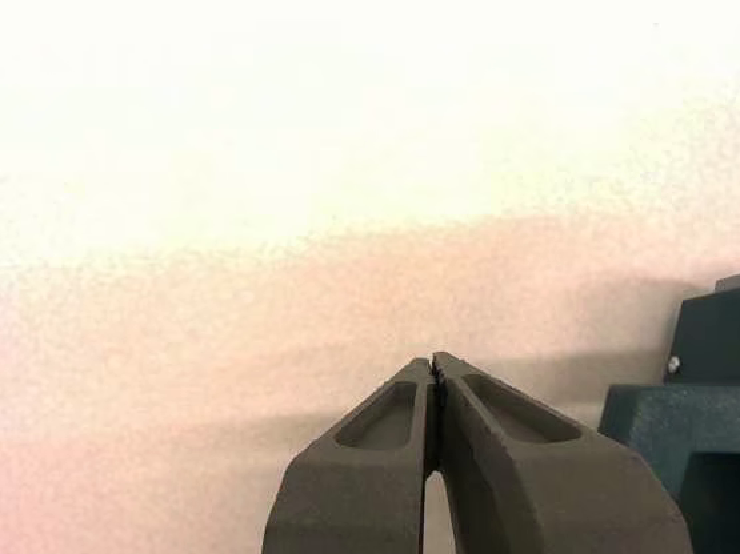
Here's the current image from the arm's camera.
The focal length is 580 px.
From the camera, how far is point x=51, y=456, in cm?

21.7

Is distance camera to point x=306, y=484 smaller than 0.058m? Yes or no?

no

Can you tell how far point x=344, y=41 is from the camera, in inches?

9.2

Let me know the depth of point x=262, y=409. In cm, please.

21.5

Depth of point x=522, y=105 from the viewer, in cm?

22.7

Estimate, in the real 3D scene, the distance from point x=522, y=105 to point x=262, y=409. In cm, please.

15.5

